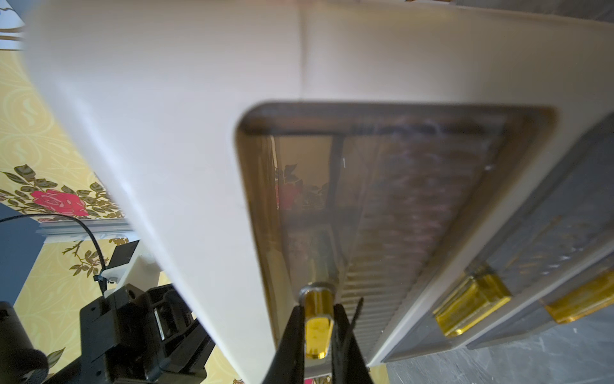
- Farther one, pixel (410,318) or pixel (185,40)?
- Pixel (410,318).
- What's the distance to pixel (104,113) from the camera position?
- About 0.039 m.
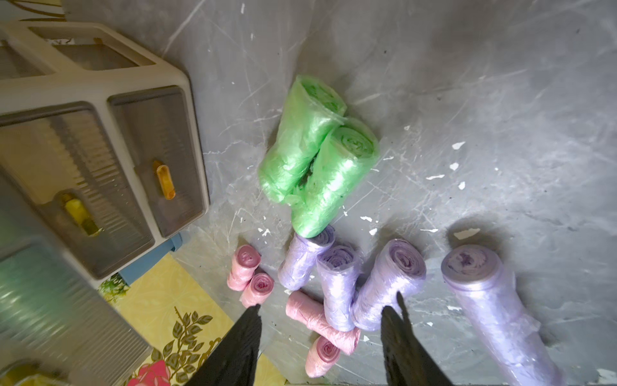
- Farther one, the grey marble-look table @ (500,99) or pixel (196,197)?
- Pixel (196,197).
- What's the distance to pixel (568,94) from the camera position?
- About 0.100 m.
